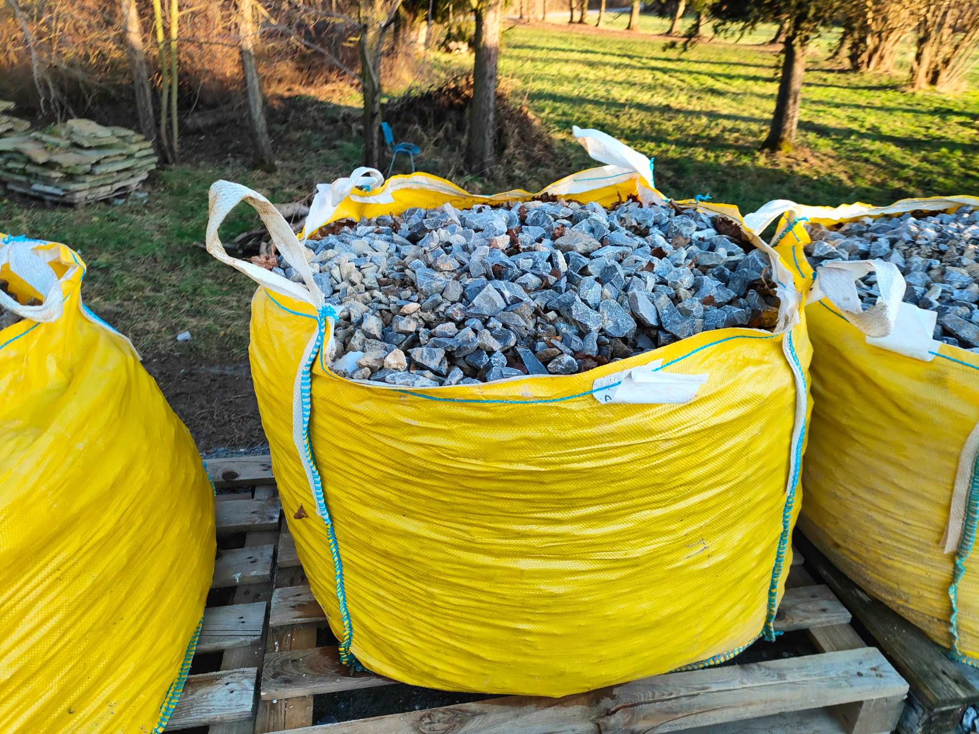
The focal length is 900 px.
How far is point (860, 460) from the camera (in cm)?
158.4
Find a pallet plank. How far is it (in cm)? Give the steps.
Pixel: (787, 615)
Edges: (273, 606), (846, 610)
Size in the image = sqrt((846 - 273)**2 + (610 - 606)**2) = 573 px
Physical size ~ 106.9 cm
Distance = focal length * physical size / size in the image = 900 * 106.9 / 573 = 167.9 cm
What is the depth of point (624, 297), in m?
1.508
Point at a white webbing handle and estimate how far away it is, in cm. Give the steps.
Pixel: (279, 239)
Edges: (210, 185), (320, 305)
Size in the image = sqrt((320 - 210)**2 + (305 - 185)**2) = 163 px
Physical size ~ 24.4 cm
Distance = focal length * physical size / size in the image = 900 * 24.4 / 163 = 134.7 cm
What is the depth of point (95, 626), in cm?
135.9
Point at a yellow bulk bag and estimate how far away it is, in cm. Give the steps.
Pixel: (530, 482)
Edges: (261, 404), (785, 556)
Size in the image = sqrt((785 - 261)**2 + (556 - 404)**2) = 546 px
Physical size ~ 83.4 cm
Distance = focal length * physical size / size in the image = 900 * 83.4 / 546 = 137.5 cm
